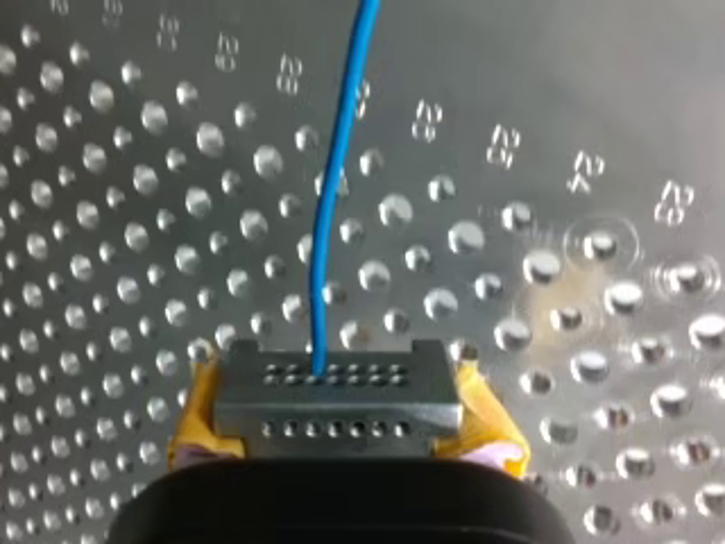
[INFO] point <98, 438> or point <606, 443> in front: Point <606, 443>
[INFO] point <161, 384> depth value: 23.1cm
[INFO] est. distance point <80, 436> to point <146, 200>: 10.5cm
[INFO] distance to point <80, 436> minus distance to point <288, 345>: 5.0cm
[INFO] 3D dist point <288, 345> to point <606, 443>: 9.2cm
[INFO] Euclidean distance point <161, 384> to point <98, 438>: 4.3cm
